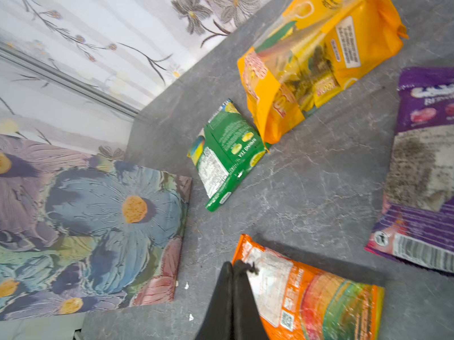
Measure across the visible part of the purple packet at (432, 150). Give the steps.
Physical size ≈ 15.0 cm
Opposite edges: (431, 268), (434, 68)
Size in pixels = √((434 - 431)² + (268 - 68)²) = 200 px
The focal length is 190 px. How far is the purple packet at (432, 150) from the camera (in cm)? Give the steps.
Depth = focal length × physical size / size in pixels = 190 × 15.0 / 200 = 14.2 cm
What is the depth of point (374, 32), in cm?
16.7
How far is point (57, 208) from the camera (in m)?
0.221
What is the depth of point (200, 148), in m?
0.344
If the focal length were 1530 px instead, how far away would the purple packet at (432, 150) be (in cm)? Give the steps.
Depth = focal length × physical size / size in pixels = 1530 × 15.0 / 200 = 114.8 cm
